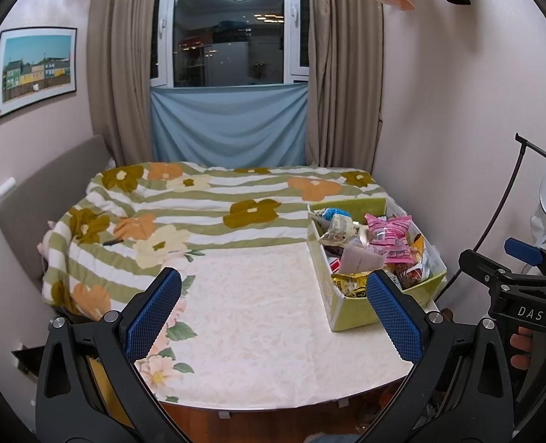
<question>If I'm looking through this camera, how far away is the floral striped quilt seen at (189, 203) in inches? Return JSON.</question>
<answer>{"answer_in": 42.2}</answer>
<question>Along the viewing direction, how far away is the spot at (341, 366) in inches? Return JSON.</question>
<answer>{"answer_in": 12.9}</answer>
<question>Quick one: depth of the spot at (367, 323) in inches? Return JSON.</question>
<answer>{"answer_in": 14.9}</answer>
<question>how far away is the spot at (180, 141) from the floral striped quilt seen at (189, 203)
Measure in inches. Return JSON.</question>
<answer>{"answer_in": 30.0}</answer>
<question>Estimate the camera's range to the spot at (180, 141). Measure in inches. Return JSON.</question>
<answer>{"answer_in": 60.3}</answer>
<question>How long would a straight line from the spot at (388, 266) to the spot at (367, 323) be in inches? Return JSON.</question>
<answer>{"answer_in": 4.8}</answer>
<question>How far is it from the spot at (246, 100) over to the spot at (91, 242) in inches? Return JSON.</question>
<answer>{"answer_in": 53.8}</answer>
